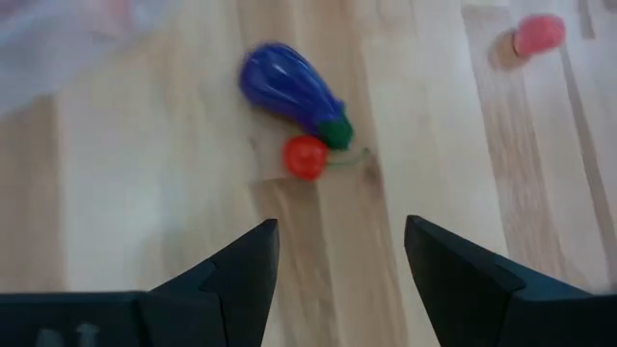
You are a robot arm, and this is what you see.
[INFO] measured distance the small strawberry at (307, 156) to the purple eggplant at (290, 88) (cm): 3.7
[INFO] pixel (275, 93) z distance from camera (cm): 16.5
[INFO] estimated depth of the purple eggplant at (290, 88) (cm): 16.4
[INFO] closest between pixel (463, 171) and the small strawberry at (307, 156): small strawberry at (307, 156)
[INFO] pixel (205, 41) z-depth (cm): 18.4
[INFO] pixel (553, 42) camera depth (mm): 227
